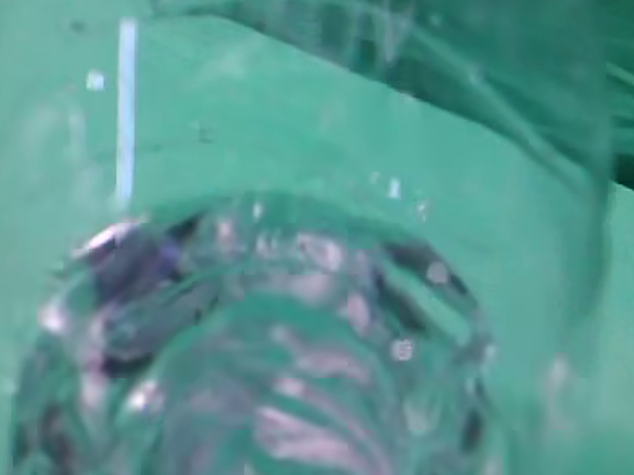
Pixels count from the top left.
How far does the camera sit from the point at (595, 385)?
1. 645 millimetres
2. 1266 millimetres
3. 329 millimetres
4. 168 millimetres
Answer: 3
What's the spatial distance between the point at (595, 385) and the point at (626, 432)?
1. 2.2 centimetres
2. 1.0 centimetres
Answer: 1
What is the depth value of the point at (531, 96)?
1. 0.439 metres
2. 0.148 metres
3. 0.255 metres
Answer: 1
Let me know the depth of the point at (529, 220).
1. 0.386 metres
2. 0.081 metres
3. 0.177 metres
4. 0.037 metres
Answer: 1
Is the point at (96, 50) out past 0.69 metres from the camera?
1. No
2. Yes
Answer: 1
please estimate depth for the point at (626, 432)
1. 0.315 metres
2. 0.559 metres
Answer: 1
